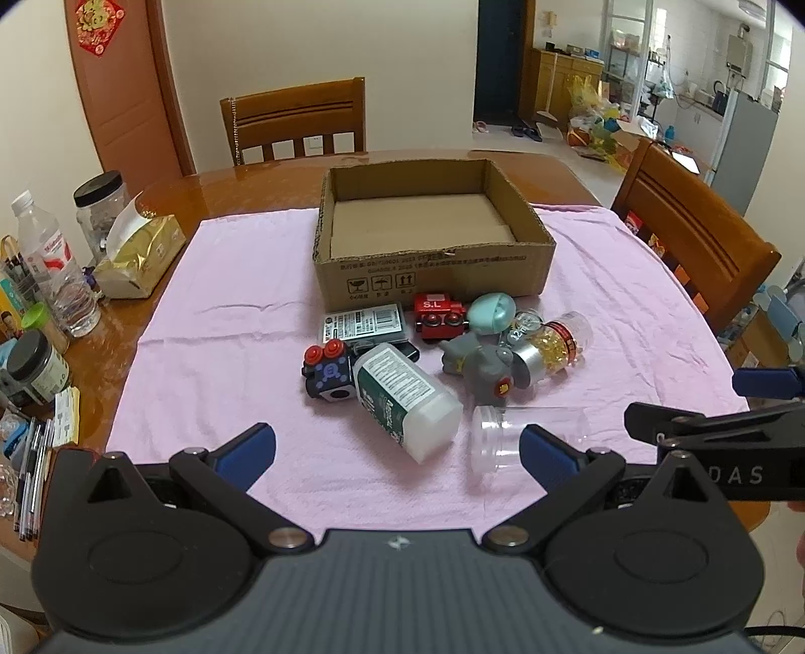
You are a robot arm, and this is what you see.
**Question:** Across the image, toward the tissue box at column 138, row 257, which way does the capsule bottle at column 551, row 347 need to go? Left or right?
**Answer:** left

**Question:** Determine if the card pack sits right or left of the teal case at column 490, row 312 in the picture.
**Answer:** left

**Question:** one word, left or right: which side of the card pack is the grey toy at column 483, row 368 on in the picture?
**Answer:** right

**Question:** With the blue cube toy at column 329, row 370 as the goal, is the required motion of the tissue box at column 138, row 257 to the left or to the right in the image?
**Answer:** right

**Question:** Answer right or left: where is the white bottle at column 405, row 400 relative to the capsule bottle at column 551, row 347 in the photo?
**Answer:** left

**Question:** Suppose the tissue box at column 138, row 257 doesn't move. Would the white bottle at column 405, row 400 have to travel farther from the camera or closer to the camera to reach it?
**Answer:** farther

**Question:** what's the camera-frame offset from the open cardboard box at column 432, row 282 to the white bottle at column 405, row 400 (left/right, up/down, forward/back)? Give it in inches.
**Answer:** left by 1 inch; down by 4 inches; back by 5 inches

**Question:** For a robot that picked up the red toy train, which way would it carry it to reach the tissue box at column 138, row 257, left or right in the frame?
**Answer:** left

